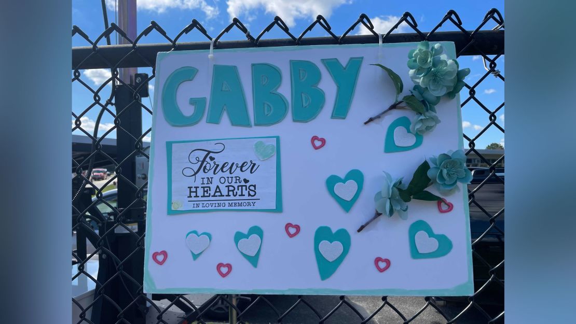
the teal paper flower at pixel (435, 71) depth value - 0.859 m
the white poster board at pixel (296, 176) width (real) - 0.688 m
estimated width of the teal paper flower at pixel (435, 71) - 0.128 m
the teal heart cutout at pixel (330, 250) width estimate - 0.071 m
